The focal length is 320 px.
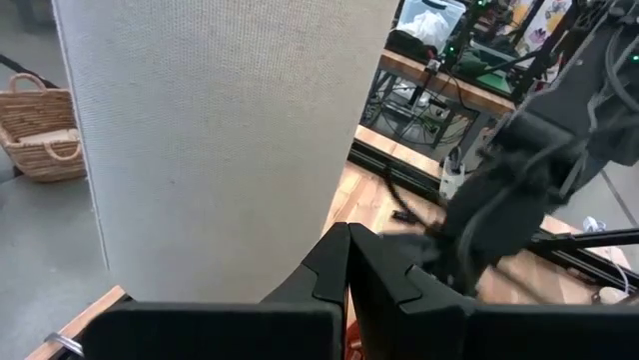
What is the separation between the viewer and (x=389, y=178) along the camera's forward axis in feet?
2.295

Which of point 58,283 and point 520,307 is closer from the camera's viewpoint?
point 520,307

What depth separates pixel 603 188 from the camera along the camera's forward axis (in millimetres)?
3243

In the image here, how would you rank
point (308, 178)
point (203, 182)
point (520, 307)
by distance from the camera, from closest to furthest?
1. point (520, 307)
2. point (203, 182)
3. point (308, 178)

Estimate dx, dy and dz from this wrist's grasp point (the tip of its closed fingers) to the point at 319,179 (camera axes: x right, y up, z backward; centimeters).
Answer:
(-1.1, 2.1, -5.8)

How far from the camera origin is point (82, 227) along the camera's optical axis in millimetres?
1331

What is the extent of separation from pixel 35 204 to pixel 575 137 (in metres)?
1.794

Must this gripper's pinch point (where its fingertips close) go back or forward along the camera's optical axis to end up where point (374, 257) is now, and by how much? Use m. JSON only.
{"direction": "back", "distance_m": 0.031}

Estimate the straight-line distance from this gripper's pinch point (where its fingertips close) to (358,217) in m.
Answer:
0.477

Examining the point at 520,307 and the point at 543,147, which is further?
the point at 543,147

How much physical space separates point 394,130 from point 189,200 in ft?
8.539

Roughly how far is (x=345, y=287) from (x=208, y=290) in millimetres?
140

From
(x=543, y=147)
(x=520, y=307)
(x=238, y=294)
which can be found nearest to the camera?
(x=520, y=307)

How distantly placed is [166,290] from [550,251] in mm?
702

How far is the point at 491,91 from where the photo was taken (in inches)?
62.31

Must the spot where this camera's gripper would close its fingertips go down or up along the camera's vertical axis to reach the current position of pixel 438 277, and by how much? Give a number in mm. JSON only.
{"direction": "down", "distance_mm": 68}

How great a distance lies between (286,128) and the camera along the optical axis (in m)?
0.132

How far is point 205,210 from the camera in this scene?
14.6 cm

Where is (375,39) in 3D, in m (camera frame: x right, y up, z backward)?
(0.023, 0.061, -0.137)

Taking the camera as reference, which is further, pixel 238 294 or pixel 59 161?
pixel 59 161

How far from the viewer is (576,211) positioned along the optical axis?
2737 mm

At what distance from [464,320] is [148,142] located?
12.7cm

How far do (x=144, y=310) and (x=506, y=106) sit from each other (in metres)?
1.722

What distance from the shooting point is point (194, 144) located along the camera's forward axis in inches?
4.94

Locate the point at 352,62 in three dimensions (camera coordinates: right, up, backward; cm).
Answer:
(1.3, 4.9, -13.2)

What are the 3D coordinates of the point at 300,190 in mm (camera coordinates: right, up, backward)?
(-11, -4, -161)

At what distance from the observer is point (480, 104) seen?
151.3 cm
